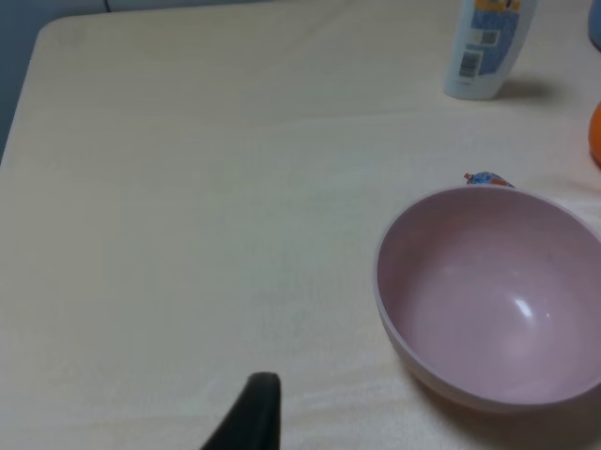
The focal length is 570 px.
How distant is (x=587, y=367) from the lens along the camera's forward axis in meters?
0.331

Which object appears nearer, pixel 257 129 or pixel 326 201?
pixel 326 201

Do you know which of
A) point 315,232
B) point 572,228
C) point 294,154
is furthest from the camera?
point 294,154

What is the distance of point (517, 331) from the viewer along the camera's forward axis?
379 mm

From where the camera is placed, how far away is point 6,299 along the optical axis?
16.59 inches

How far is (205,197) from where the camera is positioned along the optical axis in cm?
47.6

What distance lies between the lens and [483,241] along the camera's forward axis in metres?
0.395

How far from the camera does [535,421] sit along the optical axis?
0.352 metres

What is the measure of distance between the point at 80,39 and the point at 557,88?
48.5cm

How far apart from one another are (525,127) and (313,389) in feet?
1.011

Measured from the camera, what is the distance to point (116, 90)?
22.01 inches

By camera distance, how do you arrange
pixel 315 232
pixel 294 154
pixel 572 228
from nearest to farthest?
pixel 572 228
pixel 315 232
pixel 294 154

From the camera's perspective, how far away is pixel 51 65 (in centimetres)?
58.5

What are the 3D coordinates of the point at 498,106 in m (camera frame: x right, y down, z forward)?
(0.178, -0.114, 0.531)

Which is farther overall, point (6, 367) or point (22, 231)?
point (22, 231)

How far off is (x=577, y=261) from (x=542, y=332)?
5.1cm

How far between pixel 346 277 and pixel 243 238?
0.088m

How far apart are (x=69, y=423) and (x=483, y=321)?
0.903 ft

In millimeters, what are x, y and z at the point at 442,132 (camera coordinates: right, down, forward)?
(123, -87, 513)

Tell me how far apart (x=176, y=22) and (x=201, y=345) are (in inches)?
15.21

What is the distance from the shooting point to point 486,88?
1.725 ft

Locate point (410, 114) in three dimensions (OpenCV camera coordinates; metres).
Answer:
(0.097, -0.106, 0.527)

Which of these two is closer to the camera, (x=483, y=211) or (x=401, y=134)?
(x=483, y=211)
